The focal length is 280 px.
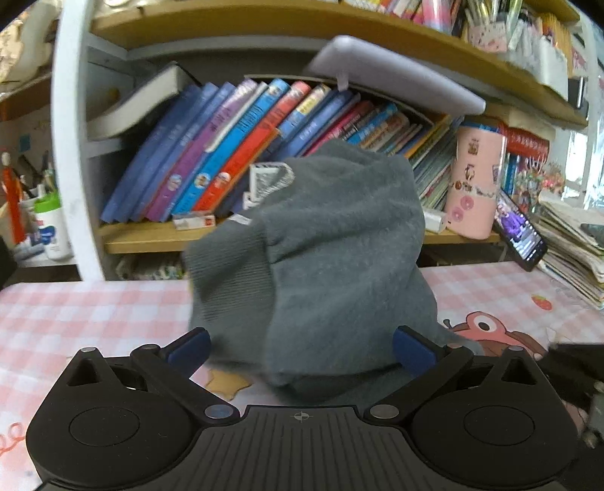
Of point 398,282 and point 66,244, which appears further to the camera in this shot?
point 66,244

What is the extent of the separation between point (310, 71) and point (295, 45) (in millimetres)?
57

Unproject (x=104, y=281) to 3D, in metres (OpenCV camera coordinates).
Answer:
(-0.254, 0.026, 0.296)

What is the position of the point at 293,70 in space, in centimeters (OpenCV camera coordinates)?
(-1.4, -28.4, 35.1)

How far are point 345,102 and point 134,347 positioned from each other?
384 millimetres

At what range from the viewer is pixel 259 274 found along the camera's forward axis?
0.587 feet

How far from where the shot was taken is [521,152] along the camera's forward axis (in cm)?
42.3

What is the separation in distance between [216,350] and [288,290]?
0.06 metres

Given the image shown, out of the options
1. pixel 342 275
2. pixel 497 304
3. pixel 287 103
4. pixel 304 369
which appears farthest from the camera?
pixel 287 103

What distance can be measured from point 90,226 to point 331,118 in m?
0.34

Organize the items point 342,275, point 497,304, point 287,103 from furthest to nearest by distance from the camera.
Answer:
1. point 287,103
2. point 497,304
3. point 342,275

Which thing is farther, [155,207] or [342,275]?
[155,207]

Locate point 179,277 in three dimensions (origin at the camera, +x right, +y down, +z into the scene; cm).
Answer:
(-17.3, 2.4, 36.8)

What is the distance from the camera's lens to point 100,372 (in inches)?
2.61

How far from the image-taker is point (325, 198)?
198mm

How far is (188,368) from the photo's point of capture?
0.360ft

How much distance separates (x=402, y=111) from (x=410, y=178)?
0.23 metres

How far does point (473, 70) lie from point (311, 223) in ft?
1.43

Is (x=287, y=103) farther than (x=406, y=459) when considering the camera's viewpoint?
Yes

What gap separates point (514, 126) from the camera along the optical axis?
0.39 m

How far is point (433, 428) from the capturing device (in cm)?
5.0

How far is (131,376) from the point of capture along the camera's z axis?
7.8 cm

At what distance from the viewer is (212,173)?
354mm
